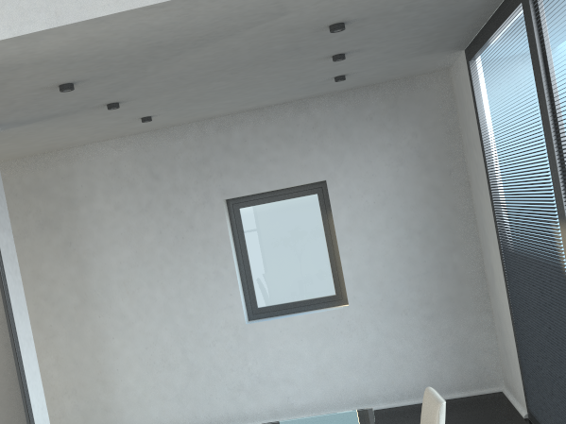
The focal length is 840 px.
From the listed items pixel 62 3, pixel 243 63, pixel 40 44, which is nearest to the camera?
pixel 62 3

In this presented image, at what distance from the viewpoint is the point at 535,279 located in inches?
201

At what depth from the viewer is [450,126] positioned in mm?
7085

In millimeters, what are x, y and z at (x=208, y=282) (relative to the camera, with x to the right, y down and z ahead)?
(-651, 618, 7254)

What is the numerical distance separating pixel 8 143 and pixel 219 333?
2.42 metres

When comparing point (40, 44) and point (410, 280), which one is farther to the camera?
point (410, 280)

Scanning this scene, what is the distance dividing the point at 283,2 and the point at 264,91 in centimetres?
251

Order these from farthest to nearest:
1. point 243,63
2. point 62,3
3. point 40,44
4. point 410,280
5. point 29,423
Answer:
1. point 410,280
2. point 29,423
3. point 243,63
4. point 40,44
5. point 62,3

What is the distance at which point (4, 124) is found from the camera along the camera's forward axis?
17.6 feet

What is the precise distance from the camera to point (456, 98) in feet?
22.8

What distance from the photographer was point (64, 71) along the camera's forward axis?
4180 mm

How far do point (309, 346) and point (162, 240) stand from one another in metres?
1.58

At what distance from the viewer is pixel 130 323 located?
7.31 m

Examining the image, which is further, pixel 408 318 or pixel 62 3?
pixel 408 318

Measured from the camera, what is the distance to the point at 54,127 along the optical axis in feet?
19.4

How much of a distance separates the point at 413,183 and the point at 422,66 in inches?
40.0

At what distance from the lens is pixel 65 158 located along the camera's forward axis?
7334 mm

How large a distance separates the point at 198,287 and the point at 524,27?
12.6 ft

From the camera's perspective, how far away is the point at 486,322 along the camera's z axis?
7085 mm

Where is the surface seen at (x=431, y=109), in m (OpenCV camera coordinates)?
(1.22, -0.84, 7.09)

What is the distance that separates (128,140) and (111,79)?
106 inches

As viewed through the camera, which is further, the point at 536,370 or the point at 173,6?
the point at 536,370

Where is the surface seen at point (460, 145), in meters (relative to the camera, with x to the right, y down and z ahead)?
(1.45, -0.54, 7.08)
